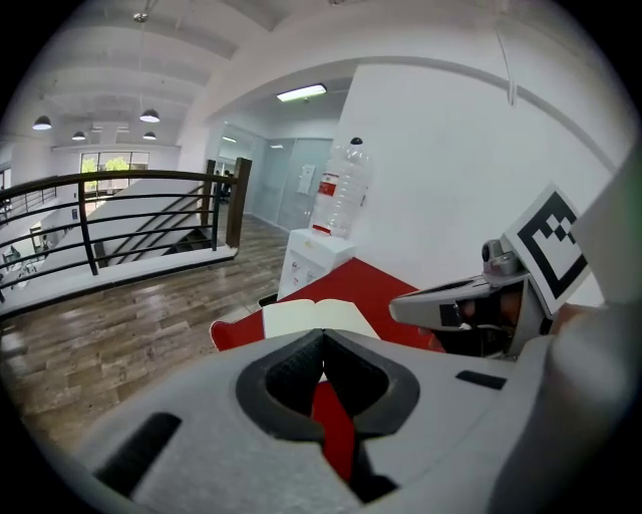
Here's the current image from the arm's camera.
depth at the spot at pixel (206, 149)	2670 millimeters
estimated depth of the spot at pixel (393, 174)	729 millimeters
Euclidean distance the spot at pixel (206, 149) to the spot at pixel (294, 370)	4629 millimeters
